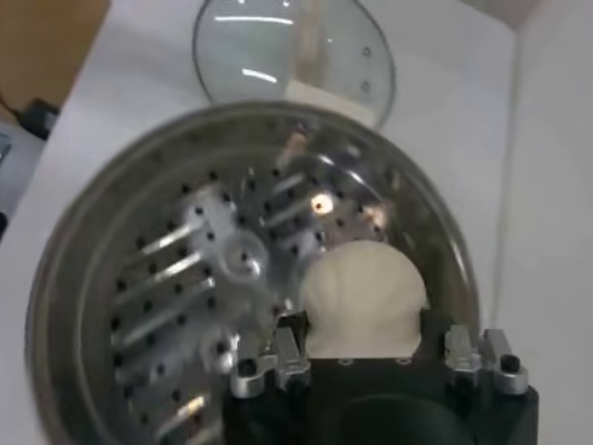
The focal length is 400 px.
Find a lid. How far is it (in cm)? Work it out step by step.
Pixel: (277, 46)
Opposite edges: (194, 39), (394, 67)
Span in the image = √((394 − 194)² + (67 − 39)²) = 202 px
Physical span ≈ 27.5 cm
Depth = focal length × physical span ÷ span in the image = 400 × 27.5 ÷ 202 = 54.5 cm
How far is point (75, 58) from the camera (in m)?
1.132
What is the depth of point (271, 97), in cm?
52.4
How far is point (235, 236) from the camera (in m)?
0.331
